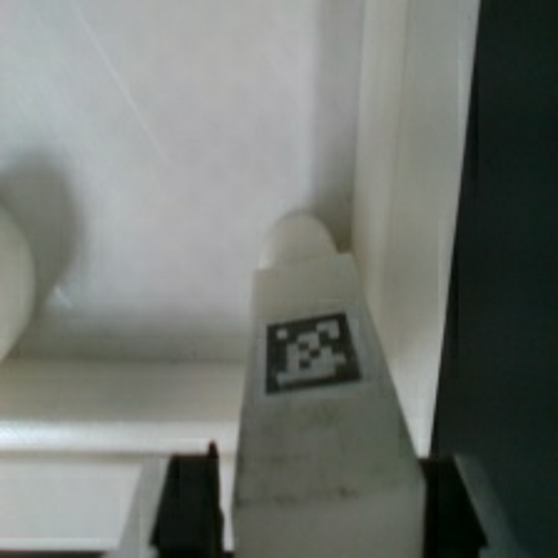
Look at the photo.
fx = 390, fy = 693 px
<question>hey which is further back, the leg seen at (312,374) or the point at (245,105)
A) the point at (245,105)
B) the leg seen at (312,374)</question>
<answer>A) the point at (245,105)</answer>
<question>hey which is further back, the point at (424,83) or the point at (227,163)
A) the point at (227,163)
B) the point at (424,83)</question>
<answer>A) the point at (227,163)</answer>
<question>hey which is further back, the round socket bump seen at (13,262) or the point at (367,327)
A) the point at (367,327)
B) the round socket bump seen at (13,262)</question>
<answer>B) the round socket bump seen at (13,262)</answer>
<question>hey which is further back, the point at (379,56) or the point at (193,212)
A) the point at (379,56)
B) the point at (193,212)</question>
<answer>B) the point at (193,212)</answer>
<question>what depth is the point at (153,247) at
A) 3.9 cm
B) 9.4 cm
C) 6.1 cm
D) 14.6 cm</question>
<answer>D) 14.6 cm</answer>
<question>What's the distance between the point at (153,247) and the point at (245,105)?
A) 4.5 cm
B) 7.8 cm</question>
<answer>A) 4.5 cm</answer>
